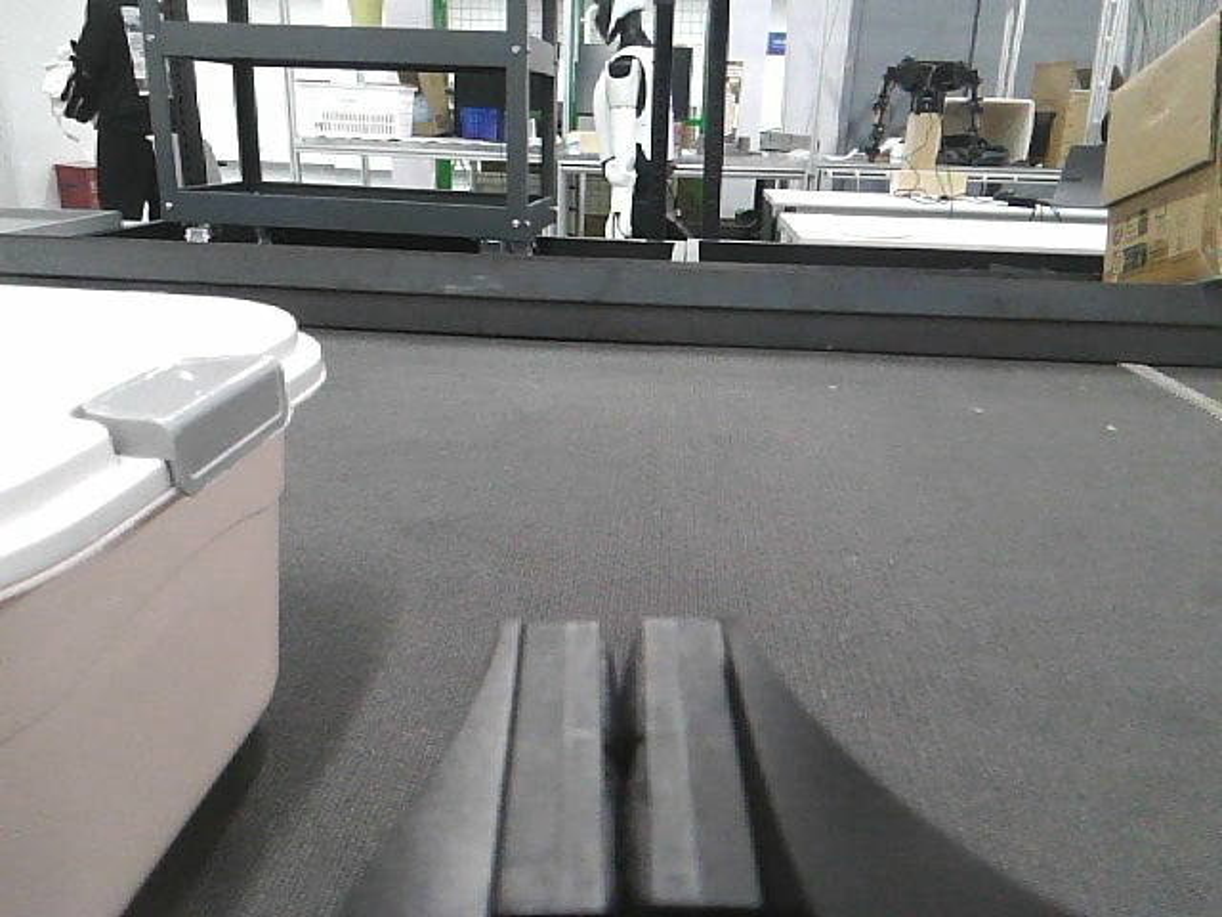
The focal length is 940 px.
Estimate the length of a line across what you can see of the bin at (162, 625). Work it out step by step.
Actual size ≈ 19.6 cm
Edges: (162, 295), (162, 854)
Size in the image = 854 - 295 = 559 px
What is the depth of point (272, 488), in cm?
32.4
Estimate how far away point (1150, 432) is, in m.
0.727
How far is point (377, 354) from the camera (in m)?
0.901
